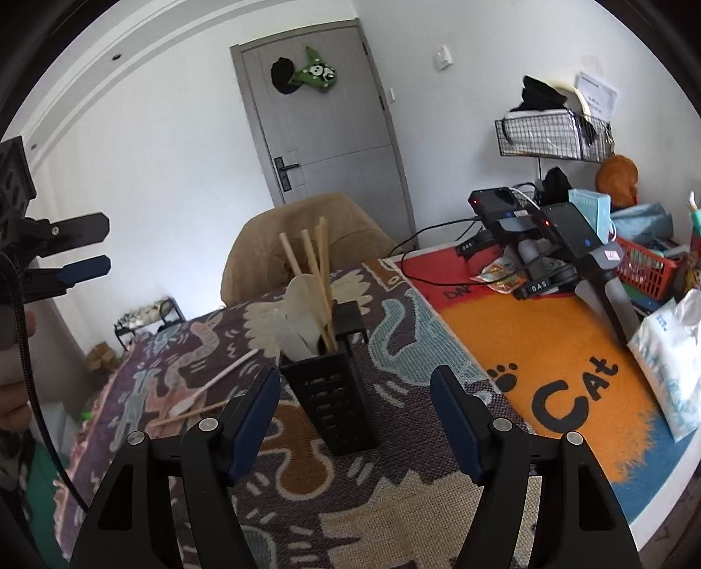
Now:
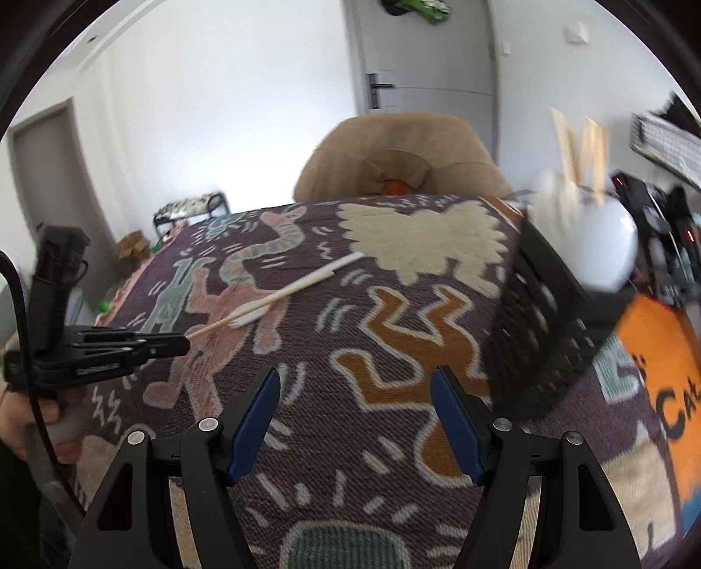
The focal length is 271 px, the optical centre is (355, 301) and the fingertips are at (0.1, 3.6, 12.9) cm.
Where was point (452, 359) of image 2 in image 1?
[304, 415]
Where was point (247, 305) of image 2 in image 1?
[182, 401]
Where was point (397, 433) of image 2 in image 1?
[266, 469]
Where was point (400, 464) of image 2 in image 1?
[267, 488]
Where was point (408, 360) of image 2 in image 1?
[275, 421]
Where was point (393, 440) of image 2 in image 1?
[263, 473]
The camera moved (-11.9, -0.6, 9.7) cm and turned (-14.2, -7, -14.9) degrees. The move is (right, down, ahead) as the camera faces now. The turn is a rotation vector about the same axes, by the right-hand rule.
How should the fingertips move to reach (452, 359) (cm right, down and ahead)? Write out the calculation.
Match in image 1: (304, 415)
Lens distortion: too large to triangulate
Depth by eye: about 20.4 cm
Right of the camera: about 7.8 cm
Down from the camera: about 4.7 cm
Offset = (right, down, depth) - fingertips = (7.8, 4.7, 20.4) - (0.1, 3.6, 12.9) = (7.7, 1.1, 7.5) cm
Would the fingertips close on that exact spot? no
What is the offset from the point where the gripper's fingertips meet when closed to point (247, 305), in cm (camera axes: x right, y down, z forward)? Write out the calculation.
Match in image 1: (182, 401)
Lens distortion: too large to triangulate
Depth by eye: about 28.0 cm
Right of the camera: about -11.8 cm
Down from the camera: about 0.4 cm
Offset = (right, down, depth) - fingertips = (-11.8, 0.4, 28.0) - (0.1, 3.6, 12.9) = (-11.9, -3.2, 15.1) cm
Would the fingertips close on that exact spot? no
